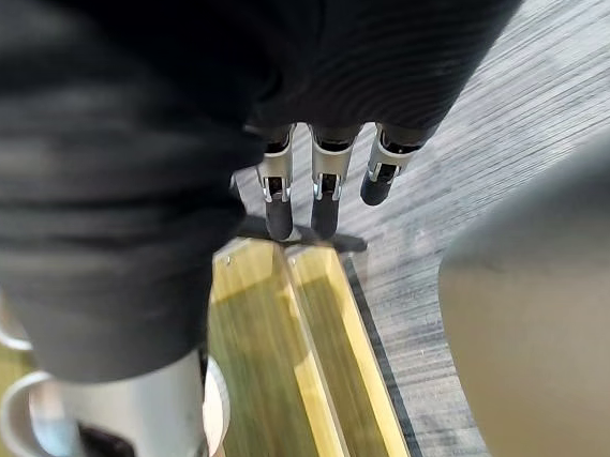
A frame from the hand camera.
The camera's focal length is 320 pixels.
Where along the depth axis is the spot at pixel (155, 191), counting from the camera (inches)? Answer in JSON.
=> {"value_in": 1.7}
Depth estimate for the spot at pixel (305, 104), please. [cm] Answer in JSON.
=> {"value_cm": 7.0}
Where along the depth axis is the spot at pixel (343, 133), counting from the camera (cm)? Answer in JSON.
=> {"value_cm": 10.9}
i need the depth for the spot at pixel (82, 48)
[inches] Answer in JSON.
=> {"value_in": 1.3}
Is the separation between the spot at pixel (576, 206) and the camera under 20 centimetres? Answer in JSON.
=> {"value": true}
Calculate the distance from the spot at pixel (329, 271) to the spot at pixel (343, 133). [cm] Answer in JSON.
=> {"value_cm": 43.8}
